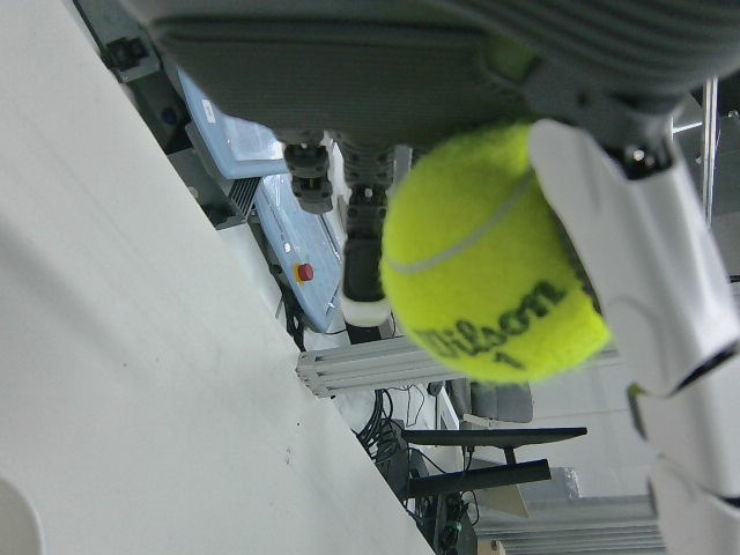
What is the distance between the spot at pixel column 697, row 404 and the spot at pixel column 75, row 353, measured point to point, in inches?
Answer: 13.3 inches
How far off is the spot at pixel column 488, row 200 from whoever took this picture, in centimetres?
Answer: 8.0 centimetres
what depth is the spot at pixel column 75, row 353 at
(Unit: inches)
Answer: 12.7 inches
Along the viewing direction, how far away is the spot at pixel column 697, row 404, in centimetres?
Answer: 7.2 centimetres
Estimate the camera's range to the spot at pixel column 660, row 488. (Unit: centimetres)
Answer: 8.1 centimetres
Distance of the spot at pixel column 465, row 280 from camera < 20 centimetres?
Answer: Yes
